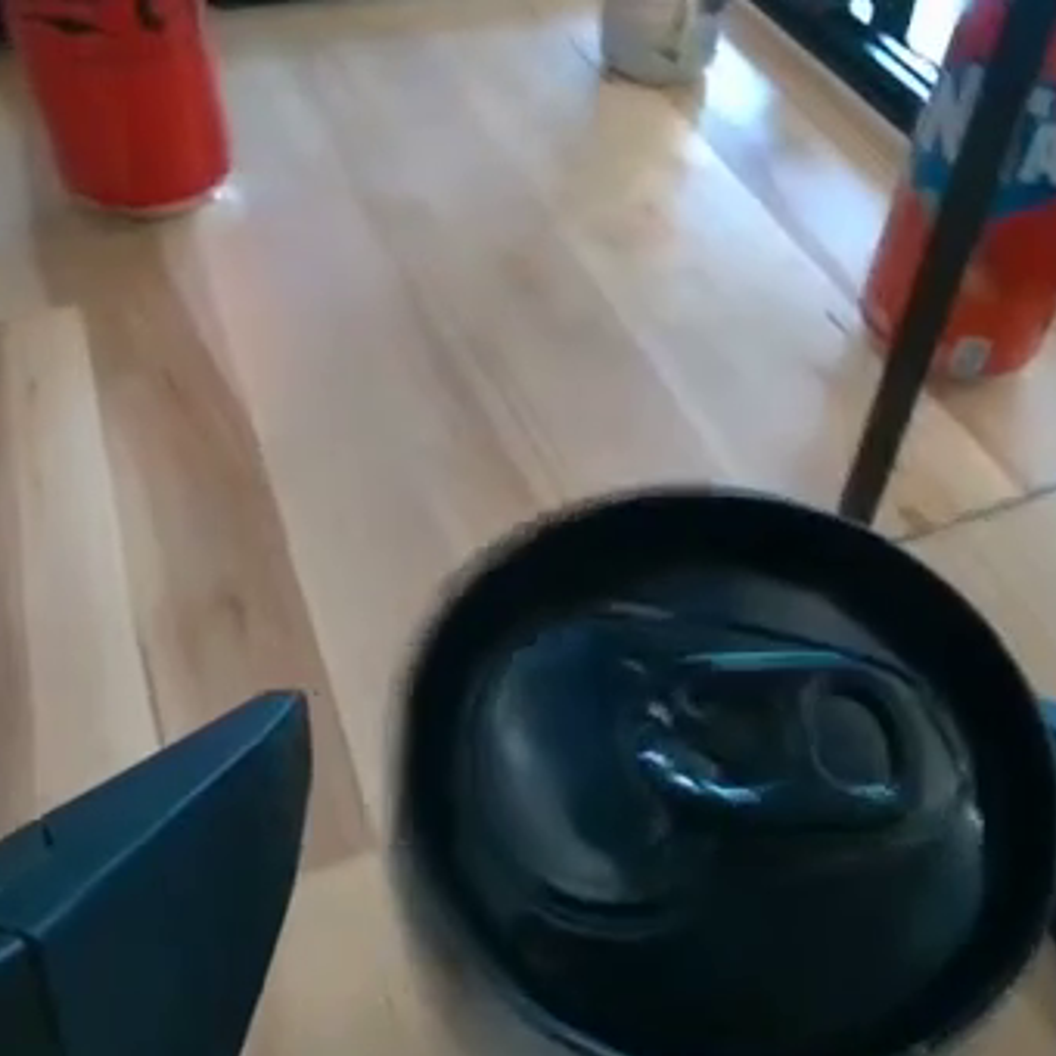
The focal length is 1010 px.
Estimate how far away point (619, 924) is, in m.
0.078
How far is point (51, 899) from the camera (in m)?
0.062
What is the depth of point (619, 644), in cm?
8.9
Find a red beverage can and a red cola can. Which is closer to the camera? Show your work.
Red beverage can: at (1048, 212), depth ≈ 29.9 cm
Red cola can: at (116, 51), depth ≈ 33.1 cm
Compare the depths: 29.9 < 33.1
Answer: red beverage can
